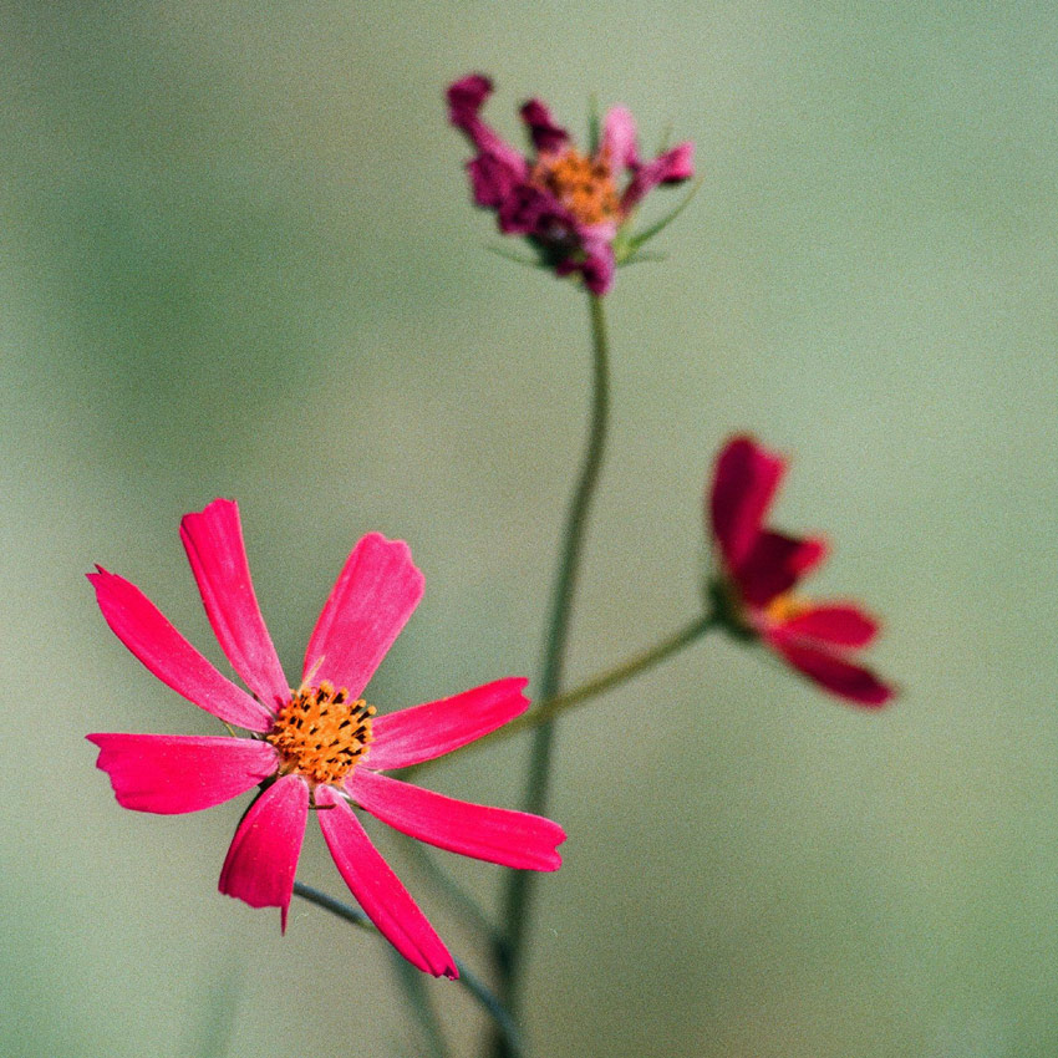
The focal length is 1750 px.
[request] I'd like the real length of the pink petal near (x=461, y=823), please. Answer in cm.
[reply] 2.6 centimetres
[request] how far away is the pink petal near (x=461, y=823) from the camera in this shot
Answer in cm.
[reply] 20.1 centimetres
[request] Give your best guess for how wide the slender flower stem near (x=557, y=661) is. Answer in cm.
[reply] 0.3 centimetres
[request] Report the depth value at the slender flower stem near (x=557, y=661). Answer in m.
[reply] 0.254 metres
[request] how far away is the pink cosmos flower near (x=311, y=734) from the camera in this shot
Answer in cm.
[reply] 21.2 centimetres
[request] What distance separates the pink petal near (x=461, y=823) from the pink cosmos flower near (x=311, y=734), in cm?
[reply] 2.3 centimetres
